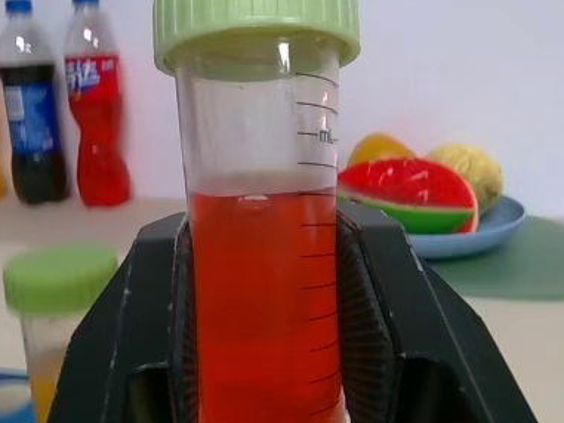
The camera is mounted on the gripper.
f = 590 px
sensor-to-spot at pixel column 495, row 376 distance	0.07 meters
far object the spot at pixel column 170, row 383 vs the red tube at column 262, row 311	the red tube at column 262, row 311
the spot at pixel column 36, row 48 depth	0.67 meters
dist the red tube at column 262, row 311 to the spot at pixel column 67, row 302	0.09 meters
the spot at pixel column 270, row 241 distance to camera	0.09 meters
